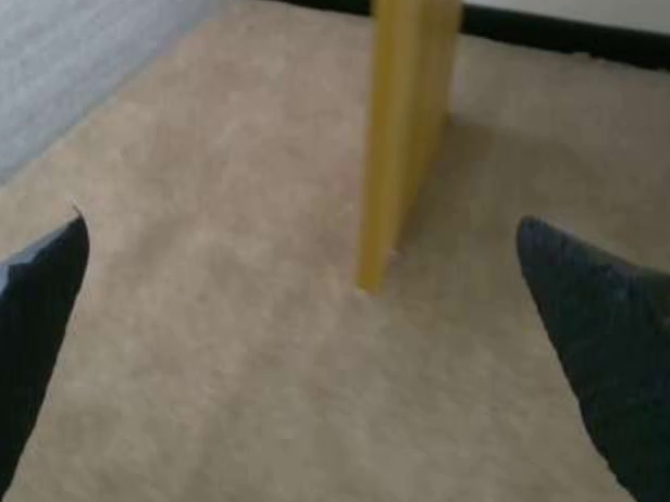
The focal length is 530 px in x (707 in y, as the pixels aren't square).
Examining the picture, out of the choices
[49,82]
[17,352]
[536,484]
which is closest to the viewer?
[17,352]

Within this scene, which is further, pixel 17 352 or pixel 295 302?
pixel 295 302

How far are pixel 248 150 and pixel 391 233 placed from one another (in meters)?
0.298

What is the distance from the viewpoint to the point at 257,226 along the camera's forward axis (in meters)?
0.719

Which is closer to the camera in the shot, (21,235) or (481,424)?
(481,424)

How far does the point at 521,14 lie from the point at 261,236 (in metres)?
0.673

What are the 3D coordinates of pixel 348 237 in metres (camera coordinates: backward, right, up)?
(-0.714, 0.015, 0.014)

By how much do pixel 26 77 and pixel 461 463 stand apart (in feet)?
3.206

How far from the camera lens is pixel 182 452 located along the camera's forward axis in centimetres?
49.9

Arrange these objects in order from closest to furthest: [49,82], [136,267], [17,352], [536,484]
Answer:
1. [17,352]
2. [536,484]
3. [136,267]
4. [49,82]

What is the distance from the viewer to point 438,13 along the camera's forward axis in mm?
658

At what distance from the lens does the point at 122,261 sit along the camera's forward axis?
663 mm

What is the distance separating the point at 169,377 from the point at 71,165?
0.401m

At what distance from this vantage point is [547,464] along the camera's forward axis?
1.705 ft

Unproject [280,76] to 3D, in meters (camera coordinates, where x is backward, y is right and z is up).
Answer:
(-1.007, -0.108, 0.252)

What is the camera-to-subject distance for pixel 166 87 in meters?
0.975

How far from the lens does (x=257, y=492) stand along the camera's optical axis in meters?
0.481

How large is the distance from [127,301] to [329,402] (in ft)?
0.870

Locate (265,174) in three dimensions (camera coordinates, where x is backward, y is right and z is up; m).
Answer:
(-0.799, -0.108, 0.088)

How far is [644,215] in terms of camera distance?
765 millimetres

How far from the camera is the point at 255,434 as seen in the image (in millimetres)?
518

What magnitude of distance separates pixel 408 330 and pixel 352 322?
6.3 centimetres

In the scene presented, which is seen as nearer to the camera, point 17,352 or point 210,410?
point 17,352
